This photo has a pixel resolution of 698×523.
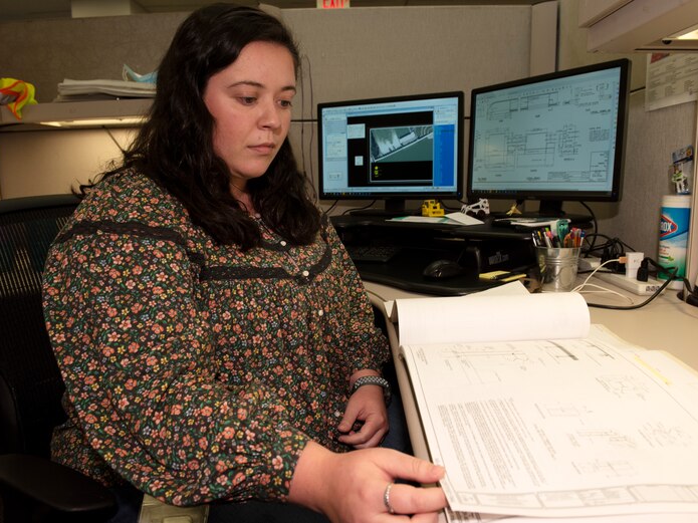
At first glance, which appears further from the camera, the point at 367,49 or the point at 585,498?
the point at 367,49

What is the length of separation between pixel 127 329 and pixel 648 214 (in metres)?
1.16

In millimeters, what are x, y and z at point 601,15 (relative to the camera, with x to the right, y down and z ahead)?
(392, -383, 808)

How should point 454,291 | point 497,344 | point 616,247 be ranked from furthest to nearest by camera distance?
1. point 616,247
2. point 454,291
3. point 497,344

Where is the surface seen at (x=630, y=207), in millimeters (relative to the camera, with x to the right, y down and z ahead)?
(698, -135, 1289)

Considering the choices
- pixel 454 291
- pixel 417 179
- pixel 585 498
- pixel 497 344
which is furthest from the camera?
pixel 417 179

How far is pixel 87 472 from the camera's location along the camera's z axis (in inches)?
27.9

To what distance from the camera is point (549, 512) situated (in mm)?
367

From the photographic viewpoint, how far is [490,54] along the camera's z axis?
1.70 m

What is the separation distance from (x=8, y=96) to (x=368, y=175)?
1127mm

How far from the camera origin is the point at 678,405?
507mm

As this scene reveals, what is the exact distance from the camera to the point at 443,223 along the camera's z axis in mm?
1262

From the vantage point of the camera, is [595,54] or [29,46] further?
[29,46]

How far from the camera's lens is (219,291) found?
73cm

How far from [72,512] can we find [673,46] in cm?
103

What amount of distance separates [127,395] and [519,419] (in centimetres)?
40

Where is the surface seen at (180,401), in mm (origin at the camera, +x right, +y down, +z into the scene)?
(-174, 144, 540)

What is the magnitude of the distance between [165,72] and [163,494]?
1.96 feet

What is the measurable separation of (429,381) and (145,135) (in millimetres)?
585

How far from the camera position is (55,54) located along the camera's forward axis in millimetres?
1835

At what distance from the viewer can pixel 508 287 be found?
95 cm

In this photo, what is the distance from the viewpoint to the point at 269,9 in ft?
5.32

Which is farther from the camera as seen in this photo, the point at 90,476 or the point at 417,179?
the point at 417,179
